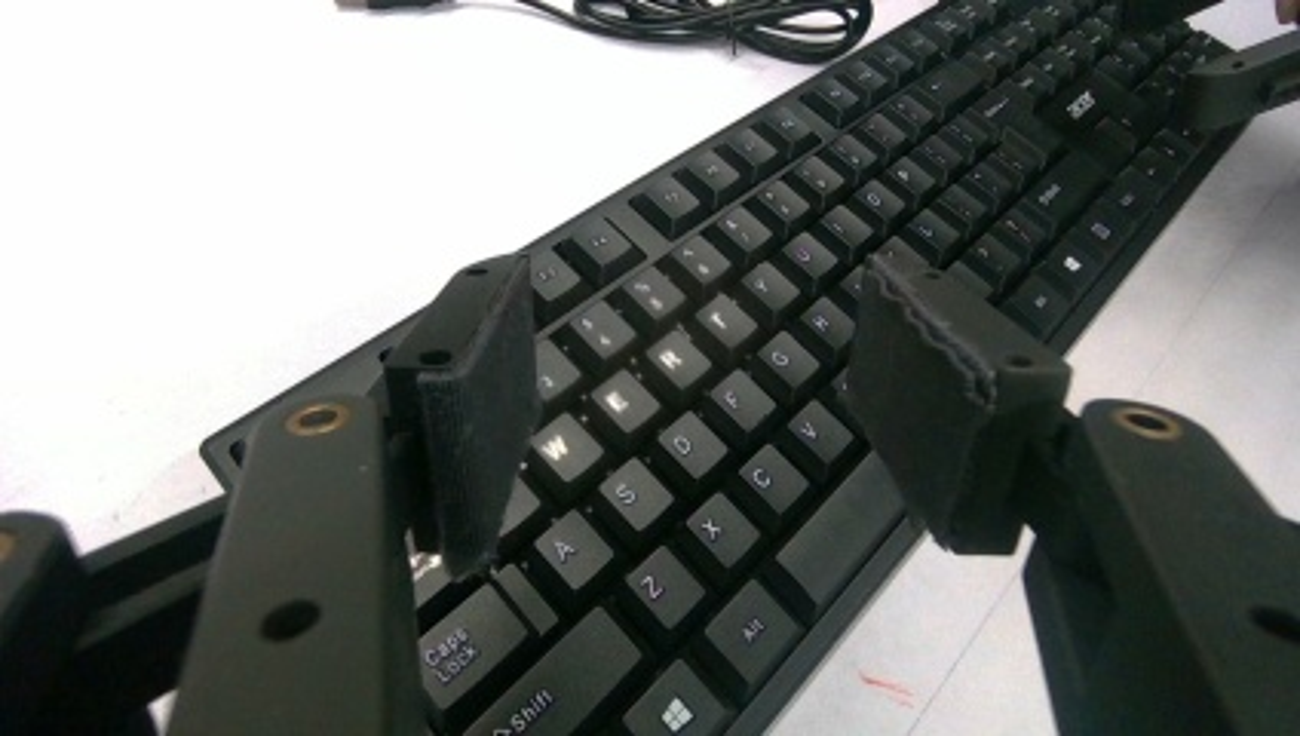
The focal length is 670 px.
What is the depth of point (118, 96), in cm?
21.2
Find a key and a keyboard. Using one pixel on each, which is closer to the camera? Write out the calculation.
Key: pixel (860, 513), depth ≈ 16.1 cm
Keyboard: pixel (976, 154), depth ≈ 23.6 cm
Compare the depths: 16.1 < 23.6
Closer to the camera: key
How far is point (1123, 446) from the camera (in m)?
0.070
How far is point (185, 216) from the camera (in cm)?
19.3
